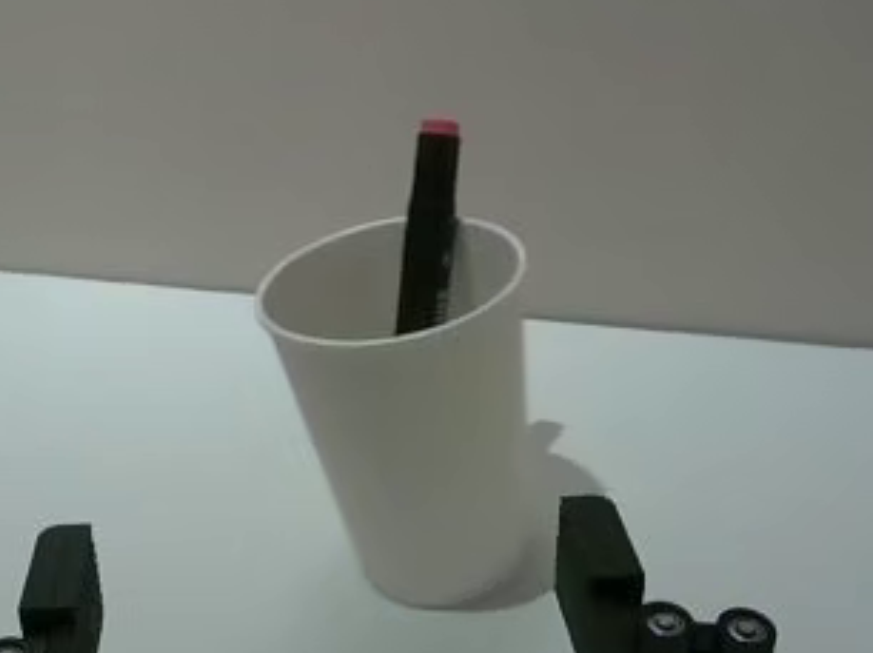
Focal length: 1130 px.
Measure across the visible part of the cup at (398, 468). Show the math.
True span ≈ 13.1 cm
Endpoints: (389, 221), (404, 603)
Span in the image = sqrt((404 - 389)^2 + (603 - 221)^2) = 382 px
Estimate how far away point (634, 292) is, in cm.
50.7
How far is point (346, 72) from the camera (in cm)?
53.6
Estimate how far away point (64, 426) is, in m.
0.552
